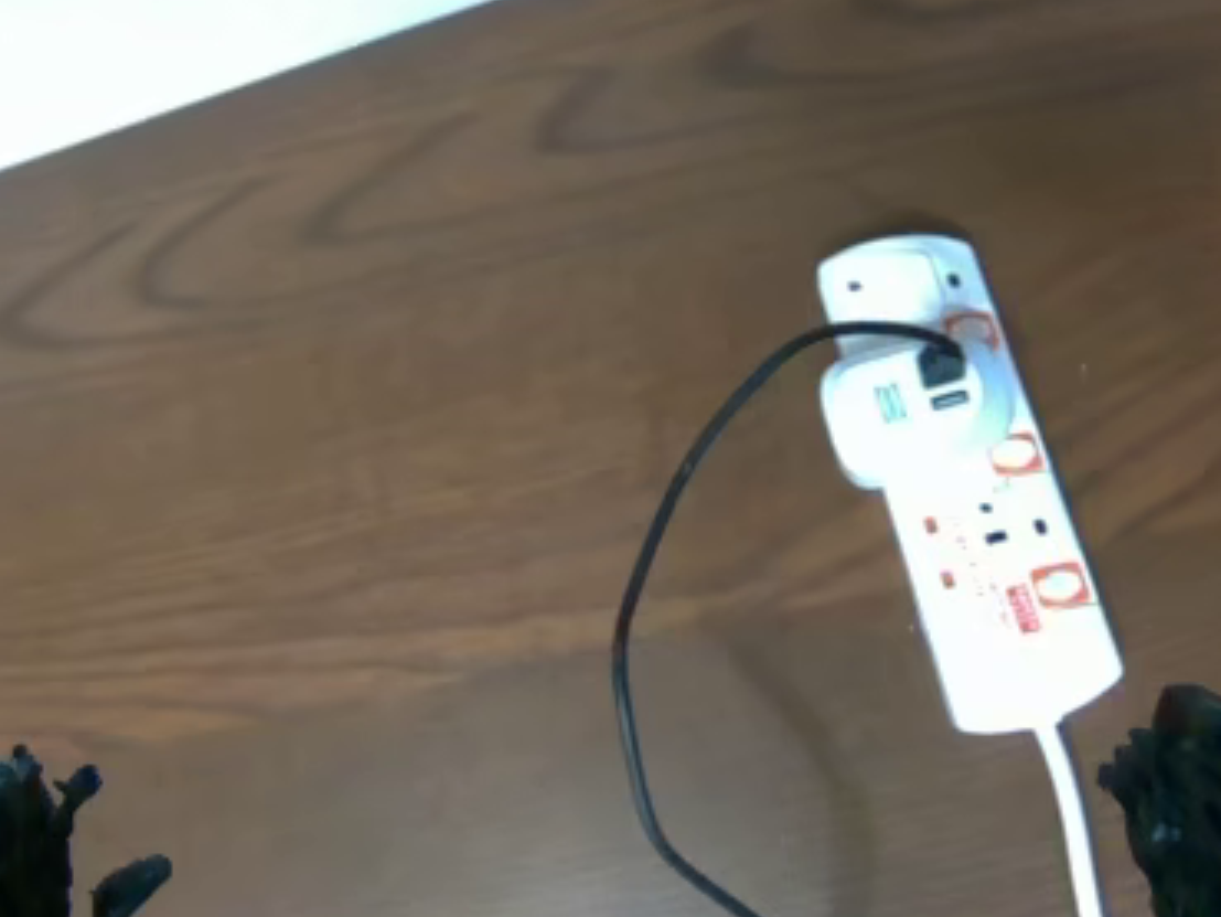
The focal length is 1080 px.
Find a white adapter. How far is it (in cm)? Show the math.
Location: (934, 428)
Edge pixels: (867, 243), (1101, 894)
Apparent size = √((1101 - 867)² + (894 - 243)²) = 692 px
True size ≈ 27.3 cm
Depth = focal length · true size / apparent size = 1080 · 27.3 / 692 = 42.6 cm
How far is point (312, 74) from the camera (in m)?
0.605
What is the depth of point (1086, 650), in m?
0.407
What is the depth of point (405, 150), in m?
0.575
